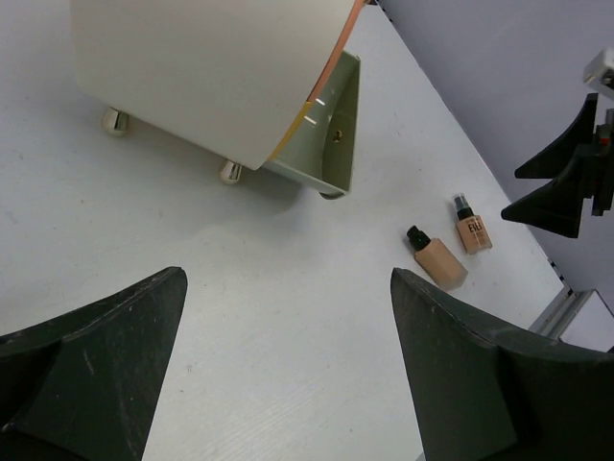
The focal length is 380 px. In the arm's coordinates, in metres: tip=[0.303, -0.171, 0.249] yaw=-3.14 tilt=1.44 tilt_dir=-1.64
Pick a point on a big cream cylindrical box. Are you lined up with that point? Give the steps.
Big cream cylindrical box: at (212, 77)
Where the gripper would land if it went straight down: (170, 372)
Error right in the picture ≈ -0.036 m, ignoring height (the point only appears right of the landing spot because of the viewpoint)
Error up in the picture ≈ 0.160 m
Picture right, in the arm's axes = (cos(yaw), sin(yaw)) = (cos(-3.14), sin(-3.14)) = (-1.000, -0.002)
Picture up, in the arm's axes = (-sin(yaw), cos(yaw)) = (0.002, -1.000)
Move = error right × picture right + error up × picture up = -0.036 × (-1.000, -0.002) + 0.160 × (0.002, -1.000) = (0.036, -0.160) m
Goal = tip + move = (0.303, -0.171) + (0.036, -0.160) = (0.339, -0.331) m
Length of the move = √(0.036² + (-0.160)²) = 0.164 m
Lined up (within 0.02 m)? 0.164 ≥ 0.02, so no
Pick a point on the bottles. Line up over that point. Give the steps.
Bottles: at (435, 259)
Where the gripper would land if it went straight down: (170, 372)
Error right in the picture ≈ 0.308 m
Error up in the picture ≈ 0.166 m
Picture right, in the arm's axes = (cos(yaw), sin(yaw)) = (cos(-3.14), sin(-3.14)) = (-1.000, -0.002)
Picture up, in the arm's axes = (-sin(yaw), cos(yaw)) = (0.002, -1.000)
Move = error right × picture right + error up × picture up = 0.308 × (-1.000, -0.002) + 0.166 × (0.002, -1.000) = (-0.308, -0.167) m
Goal = tip + move = (0.303, -0.171) + (-0.308, -0.167) = (-0.005, -0.338) m
Length of the move = √((-0.308)² + (-0.167)²) = 0.350 m
Already lined up (within 0.02 m)? 0.350 ≥ 0.02, so no
